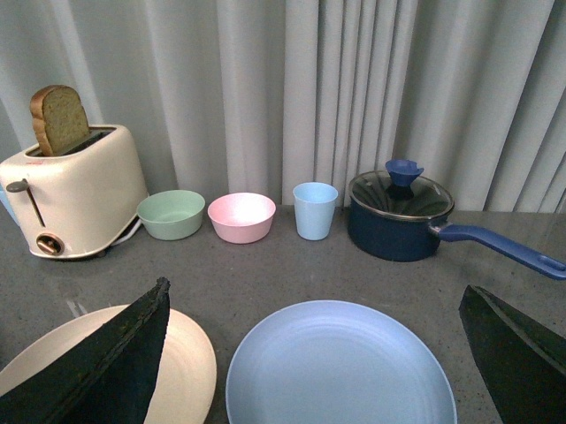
sensor-to-point at (500, 22) distance ... 55.8 cm
sensor-to-point at (24, 313) distance ... 46.6 cm
sensor-to-point at (236, 357) distance ... 37.3 cm
sensor-to-point at (256, 67) distance ... 59.2 cm
sensor-to-point at (135, 218) distance ... 65.8 cm
sensor-to-point at (314, 134) distance ... 65.8 cm
sensor-to-point at (97, 396) distance ... 6.7 cm
3D distance between the point at (500, 22) and the point at (236, 357) ... 63.6 cm
